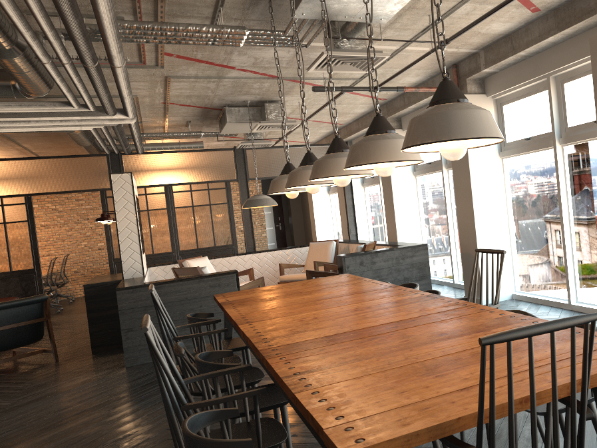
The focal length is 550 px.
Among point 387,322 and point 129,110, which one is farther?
point 129,110

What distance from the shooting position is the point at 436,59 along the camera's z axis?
21.6ft

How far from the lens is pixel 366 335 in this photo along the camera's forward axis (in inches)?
102

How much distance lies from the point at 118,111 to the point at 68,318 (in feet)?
17.6

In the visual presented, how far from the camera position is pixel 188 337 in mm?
3709

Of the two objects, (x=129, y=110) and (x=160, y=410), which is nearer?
(x=160, y=410)

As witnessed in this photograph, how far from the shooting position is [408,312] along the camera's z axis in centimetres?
295

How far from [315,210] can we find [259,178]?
13.5ft

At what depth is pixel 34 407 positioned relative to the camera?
17.9 feet

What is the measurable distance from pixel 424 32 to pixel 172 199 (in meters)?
7.27

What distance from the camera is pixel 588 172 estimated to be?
5.24m

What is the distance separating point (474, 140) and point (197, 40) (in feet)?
11.5

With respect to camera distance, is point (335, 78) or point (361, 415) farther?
point (335, 78)

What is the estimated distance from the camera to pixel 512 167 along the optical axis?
6618 mm

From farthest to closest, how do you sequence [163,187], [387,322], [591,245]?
[163,187] > [591,245] > [387,322]

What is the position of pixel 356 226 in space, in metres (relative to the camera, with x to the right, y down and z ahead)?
(1.15, 0.06, 11.32)

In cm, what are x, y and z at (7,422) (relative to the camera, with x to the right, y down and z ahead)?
(-217, 155, 516)

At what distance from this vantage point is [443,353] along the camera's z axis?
80.7 inches

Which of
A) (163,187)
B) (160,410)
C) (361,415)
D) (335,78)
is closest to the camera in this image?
(361,415)

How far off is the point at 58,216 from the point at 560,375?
14.6 metres

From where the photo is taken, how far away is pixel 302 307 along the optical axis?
3647mm

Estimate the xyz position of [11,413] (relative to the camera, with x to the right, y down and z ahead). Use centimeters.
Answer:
(-225, 156, 542)

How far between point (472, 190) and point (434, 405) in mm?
5481
